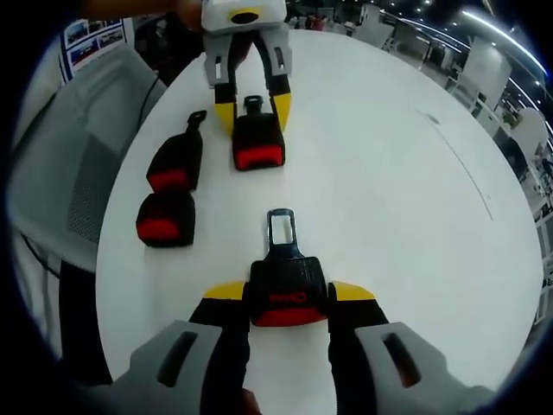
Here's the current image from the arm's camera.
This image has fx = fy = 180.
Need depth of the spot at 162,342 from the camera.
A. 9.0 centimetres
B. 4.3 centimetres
B.
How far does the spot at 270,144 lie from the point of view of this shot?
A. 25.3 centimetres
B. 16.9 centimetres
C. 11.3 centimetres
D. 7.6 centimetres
B.
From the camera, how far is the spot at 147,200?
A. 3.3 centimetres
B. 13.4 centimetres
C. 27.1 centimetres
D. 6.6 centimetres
B.
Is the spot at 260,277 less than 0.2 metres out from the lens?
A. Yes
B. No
A.
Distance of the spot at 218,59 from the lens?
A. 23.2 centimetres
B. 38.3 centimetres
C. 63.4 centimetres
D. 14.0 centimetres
D.
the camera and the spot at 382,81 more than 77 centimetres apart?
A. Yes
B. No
B.
